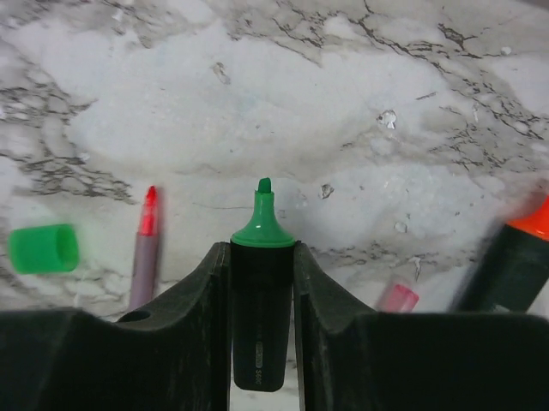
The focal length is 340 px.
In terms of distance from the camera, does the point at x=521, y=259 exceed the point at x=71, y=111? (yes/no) no
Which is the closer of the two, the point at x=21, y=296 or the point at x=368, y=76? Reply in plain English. Between the point at x=368, y=76 and the point at x=21, y=296, the nearer to the camera turns out to be the point at x=368, y=76.
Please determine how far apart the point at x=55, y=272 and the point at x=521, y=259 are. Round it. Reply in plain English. Between the point at x=55, y=272 and the point at x=521, y=259, the distance is 0.24 metres.
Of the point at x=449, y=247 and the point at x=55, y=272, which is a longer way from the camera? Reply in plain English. Depth comparison of the point at x=449, y=247 and the point at x=55, y=272: the farther is the point at x=55, y=272.
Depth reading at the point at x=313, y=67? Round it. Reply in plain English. From the viewpoint of this photo, the point at x=313, y=67 is 0.16 metres away.
